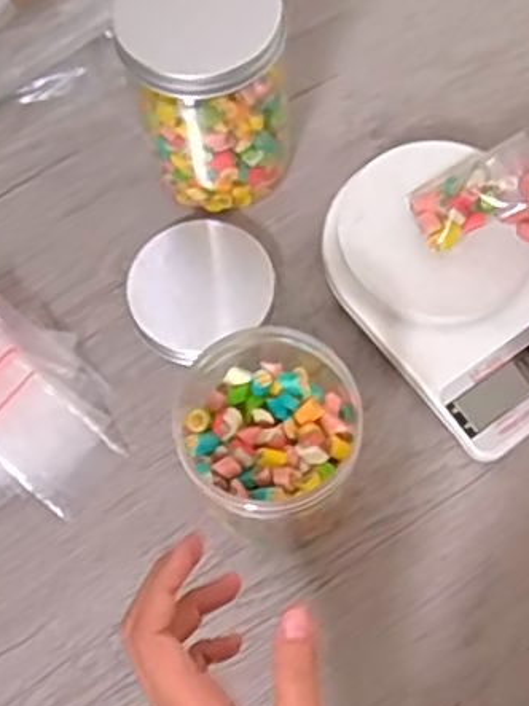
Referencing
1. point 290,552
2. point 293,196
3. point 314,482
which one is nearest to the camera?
point 314,482

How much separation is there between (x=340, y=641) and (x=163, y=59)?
0.315 m

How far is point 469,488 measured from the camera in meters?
0.502

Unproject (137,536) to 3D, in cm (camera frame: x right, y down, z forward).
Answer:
(-7.0, 10.2, 50.1)

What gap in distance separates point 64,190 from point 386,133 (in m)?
0.213

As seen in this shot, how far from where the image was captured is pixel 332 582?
1.588 feet

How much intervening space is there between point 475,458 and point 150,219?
25.3cm

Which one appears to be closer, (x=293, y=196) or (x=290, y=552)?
(x=290, y=552)

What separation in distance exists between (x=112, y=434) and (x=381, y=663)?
0.197m

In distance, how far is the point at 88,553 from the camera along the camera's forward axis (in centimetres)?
49.9

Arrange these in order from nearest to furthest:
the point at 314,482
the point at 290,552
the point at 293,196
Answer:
the point at 314,482 < the point at 290,552 < the point at 293,196

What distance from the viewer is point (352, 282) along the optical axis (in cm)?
52.1

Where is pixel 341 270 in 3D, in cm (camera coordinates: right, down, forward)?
(4.5, -4.8, 52.5)

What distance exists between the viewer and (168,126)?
0.505 metres

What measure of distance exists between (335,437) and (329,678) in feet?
0.421

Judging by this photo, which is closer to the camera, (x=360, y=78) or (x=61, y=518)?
(x=61, y=518)

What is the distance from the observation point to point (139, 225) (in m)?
0.586

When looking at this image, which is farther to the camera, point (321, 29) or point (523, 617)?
point (321, 29)

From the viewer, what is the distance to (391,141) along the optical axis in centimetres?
59.6

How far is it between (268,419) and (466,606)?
0.147m

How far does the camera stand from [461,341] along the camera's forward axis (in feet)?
1.676

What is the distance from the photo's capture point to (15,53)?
1.898ft

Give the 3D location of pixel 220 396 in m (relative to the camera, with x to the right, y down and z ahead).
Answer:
(-0.023, 0.022, 0.470)
